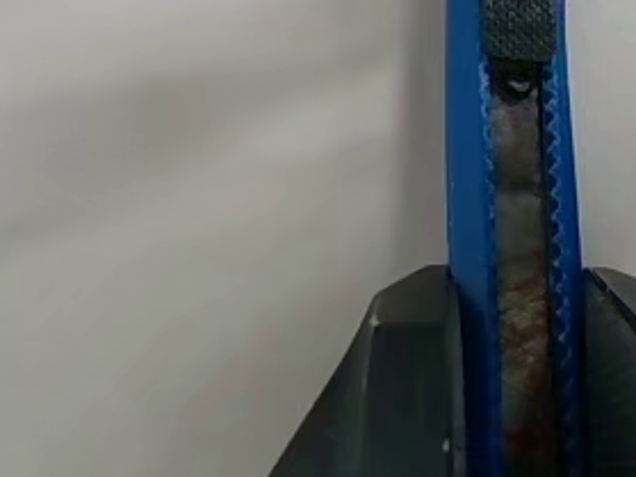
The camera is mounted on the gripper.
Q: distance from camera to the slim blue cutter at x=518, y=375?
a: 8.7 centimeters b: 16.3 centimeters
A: a
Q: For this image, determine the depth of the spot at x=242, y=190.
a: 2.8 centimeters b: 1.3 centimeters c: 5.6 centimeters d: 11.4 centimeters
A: d
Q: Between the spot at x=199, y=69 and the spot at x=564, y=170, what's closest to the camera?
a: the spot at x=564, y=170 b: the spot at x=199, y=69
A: a
